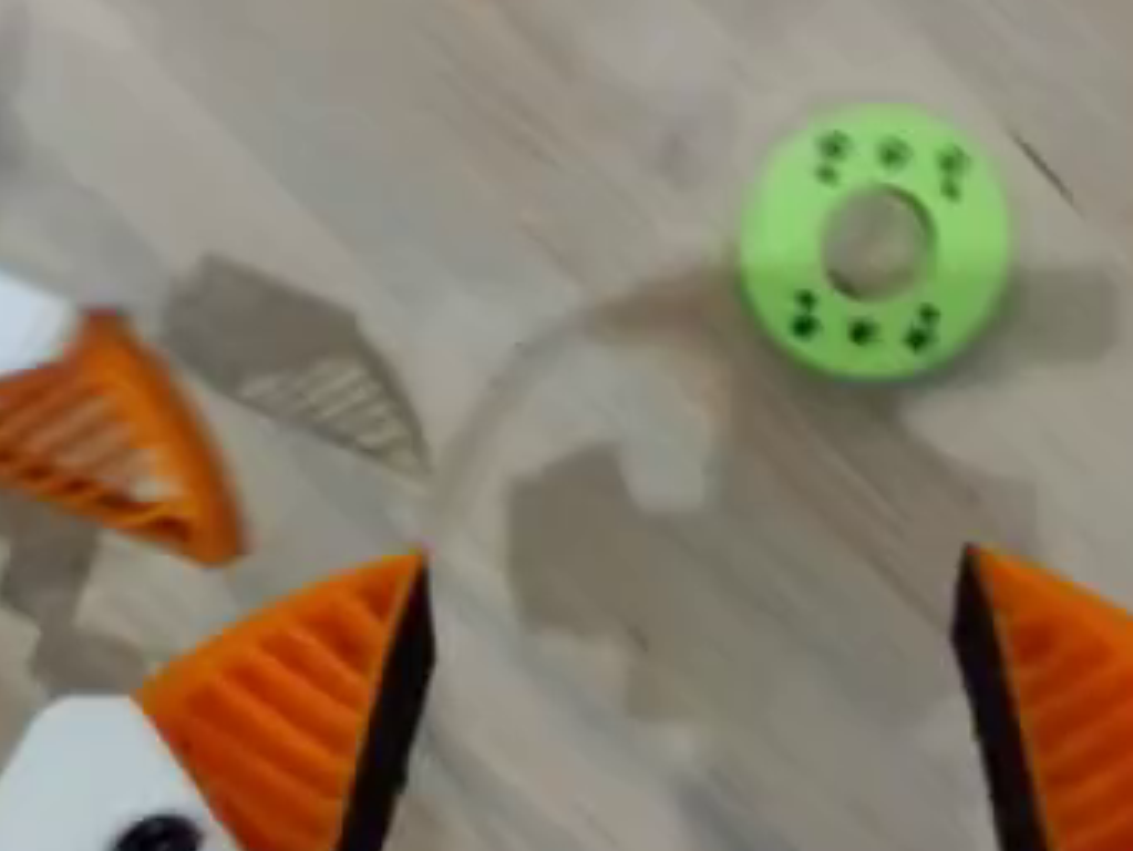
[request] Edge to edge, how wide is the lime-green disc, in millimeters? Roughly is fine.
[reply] 86 mm
